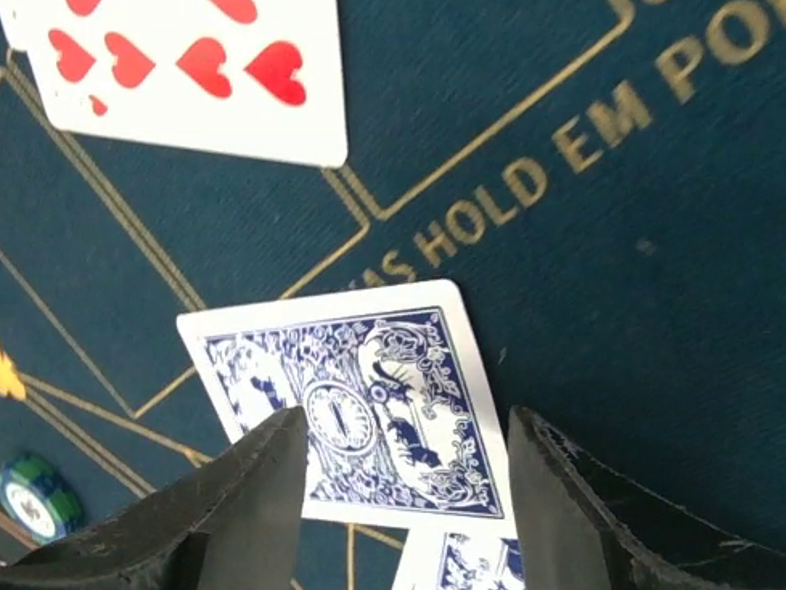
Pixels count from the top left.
Operator: State the lateral offset of the blue-backed card seen at (360,357) with respect to the gripper tips.
Robot: 9 mm to the left
Operator: Report the distance the blue-backed card seen at (360,357) lies ahead of the fingertips along the gripper's heading.
Robot: 24 mm
